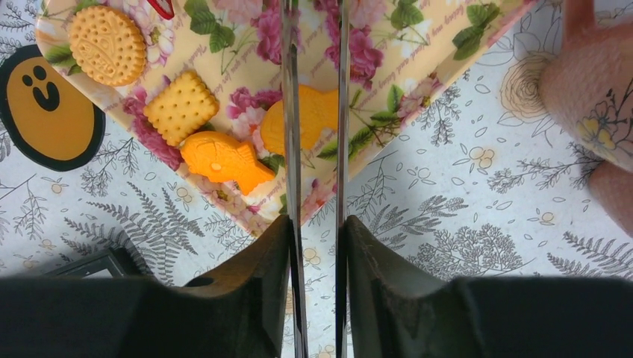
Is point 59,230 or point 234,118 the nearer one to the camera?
point 234,118

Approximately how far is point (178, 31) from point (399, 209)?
191mm

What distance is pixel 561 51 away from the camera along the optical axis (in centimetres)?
17.9

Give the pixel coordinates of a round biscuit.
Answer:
(106, 45)

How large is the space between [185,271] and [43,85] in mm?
172

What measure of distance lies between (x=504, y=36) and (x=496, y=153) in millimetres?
73

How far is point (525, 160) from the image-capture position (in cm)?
21.5

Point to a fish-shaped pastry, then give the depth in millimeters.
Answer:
(313, 112), 200 millimeters

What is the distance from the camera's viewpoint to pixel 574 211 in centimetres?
22.4

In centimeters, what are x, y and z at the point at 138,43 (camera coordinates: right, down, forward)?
(-11.4, -8.8, 20.1)

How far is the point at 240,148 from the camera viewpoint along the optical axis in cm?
21.1

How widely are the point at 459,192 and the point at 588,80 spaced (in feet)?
0.339

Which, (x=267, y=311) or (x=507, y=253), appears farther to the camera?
(x=507, y=253)

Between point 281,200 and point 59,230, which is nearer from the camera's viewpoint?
point 281,200

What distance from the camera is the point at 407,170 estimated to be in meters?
0.225

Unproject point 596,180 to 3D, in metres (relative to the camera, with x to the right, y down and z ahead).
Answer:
(0.182, -0.001, 0.209)

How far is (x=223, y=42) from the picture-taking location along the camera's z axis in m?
0.203

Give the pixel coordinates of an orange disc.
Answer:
(48, 104)

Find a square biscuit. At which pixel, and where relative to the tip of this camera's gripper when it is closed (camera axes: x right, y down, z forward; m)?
(181, 106), offset (-0.090, -0.069, 0.062)

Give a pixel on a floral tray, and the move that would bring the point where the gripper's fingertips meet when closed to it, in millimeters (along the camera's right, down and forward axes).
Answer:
(388, 45), offset (43, -102, 46)

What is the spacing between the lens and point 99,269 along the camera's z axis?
25.3 centimetres

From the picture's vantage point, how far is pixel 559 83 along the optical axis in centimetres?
16.7
